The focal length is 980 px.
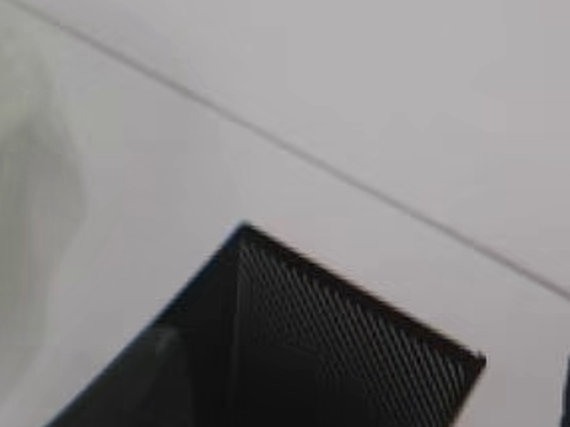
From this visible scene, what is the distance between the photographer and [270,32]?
44.4 centimetres

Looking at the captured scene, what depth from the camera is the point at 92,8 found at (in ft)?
1.47

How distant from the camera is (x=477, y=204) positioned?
1.290ft

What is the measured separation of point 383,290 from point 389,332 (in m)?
0.12

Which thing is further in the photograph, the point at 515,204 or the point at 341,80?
the point at 341,80

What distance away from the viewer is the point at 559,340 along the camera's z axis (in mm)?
358

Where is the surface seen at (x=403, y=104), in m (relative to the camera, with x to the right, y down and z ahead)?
(0.052, -0.047, 0.423)

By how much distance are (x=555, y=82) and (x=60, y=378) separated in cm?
24.6

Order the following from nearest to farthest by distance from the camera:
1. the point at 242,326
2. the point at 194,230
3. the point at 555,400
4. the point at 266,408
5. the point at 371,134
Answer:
the point at 242,326, the point at 266,408, the point at 555,400, the point at 194,230, the point at 371,134

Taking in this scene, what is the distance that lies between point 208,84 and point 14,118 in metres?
0.09

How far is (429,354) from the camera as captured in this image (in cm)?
24.1

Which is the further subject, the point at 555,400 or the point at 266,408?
the point at 555,400

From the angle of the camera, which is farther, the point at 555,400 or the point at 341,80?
the point at 341,80

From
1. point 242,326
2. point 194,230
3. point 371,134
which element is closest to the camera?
point 242,326

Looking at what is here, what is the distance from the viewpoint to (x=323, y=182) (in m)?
0.40

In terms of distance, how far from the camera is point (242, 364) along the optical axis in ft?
0.98

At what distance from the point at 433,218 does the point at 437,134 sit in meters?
0.04

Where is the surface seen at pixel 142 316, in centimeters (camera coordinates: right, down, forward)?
(-5.0, 3.6, 35.8)

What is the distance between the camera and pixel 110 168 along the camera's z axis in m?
0.40

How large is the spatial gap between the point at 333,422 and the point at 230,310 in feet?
0.16

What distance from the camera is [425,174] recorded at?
0.40 m

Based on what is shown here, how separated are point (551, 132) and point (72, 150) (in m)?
0.20

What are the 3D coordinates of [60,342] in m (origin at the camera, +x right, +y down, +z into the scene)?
(-0.076, 0.044, 0.351)
